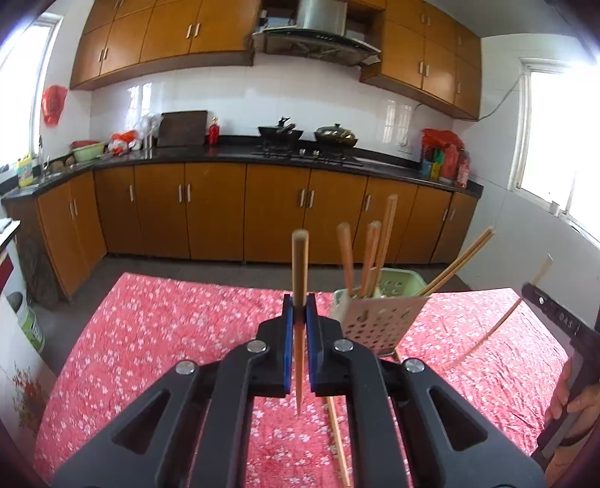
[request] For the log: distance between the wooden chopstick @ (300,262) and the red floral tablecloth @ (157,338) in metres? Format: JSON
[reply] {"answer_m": 0.35}
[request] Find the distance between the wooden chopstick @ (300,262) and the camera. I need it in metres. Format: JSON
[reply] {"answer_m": 0.10}
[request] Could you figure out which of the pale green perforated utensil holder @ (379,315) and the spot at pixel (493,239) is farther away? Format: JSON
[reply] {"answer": "spot at pixel (493,239)"}
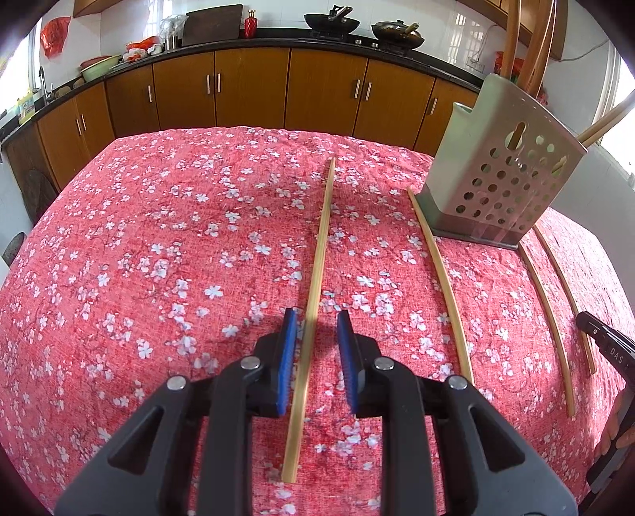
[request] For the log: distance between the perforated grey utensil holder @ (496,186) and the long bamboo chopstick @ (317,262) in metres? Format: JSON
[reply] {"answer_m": 0.16}
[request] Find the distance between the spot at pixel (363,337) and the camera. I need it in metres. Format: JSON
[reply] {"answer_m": 0.09}
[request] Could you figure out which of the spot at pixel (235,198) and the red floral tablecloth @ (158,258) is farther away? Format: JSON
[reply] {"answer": "spot at pixel (235,198)"}
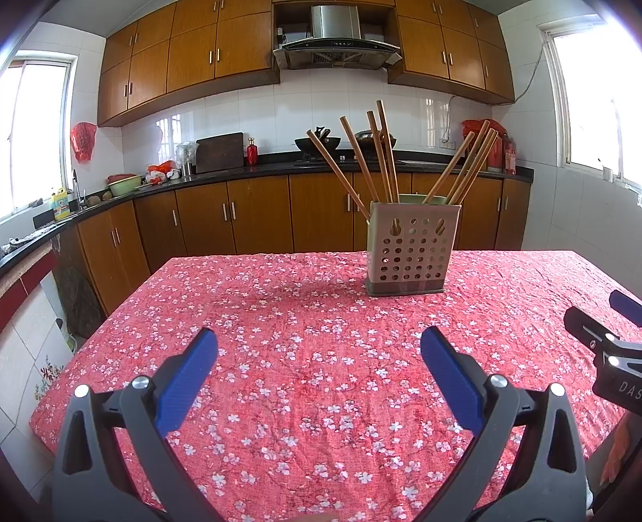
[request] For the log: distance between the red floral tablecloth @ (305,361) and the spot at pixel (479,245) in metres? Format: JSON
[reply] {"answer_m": 1.87}
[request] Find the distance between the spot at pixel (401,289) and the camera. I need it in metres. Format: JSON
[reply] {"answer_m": 0.37}
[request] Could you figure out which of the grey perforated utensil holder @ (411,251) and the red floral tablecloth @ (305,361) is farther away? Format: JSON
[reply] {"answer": "grey perforated utensil holder"}
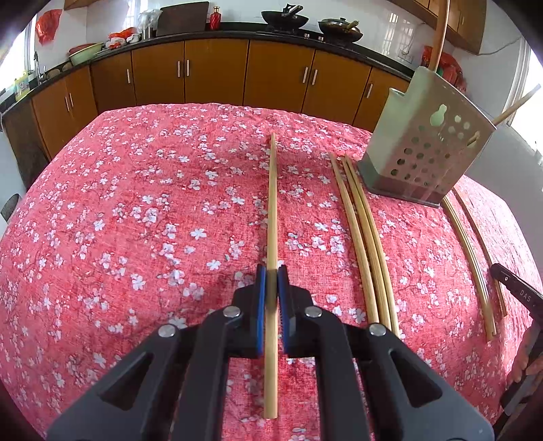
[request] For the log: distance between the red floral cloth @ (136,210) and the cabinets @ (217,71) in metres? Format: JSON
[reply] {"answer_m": 1.23}
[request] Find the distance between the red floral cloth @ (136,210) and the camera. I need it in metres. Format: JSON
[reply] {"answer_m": 0.15}
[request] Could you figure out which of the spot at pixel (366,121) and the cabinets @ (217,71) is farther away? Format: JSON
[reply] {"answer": "spot at pixel (366,121)"}
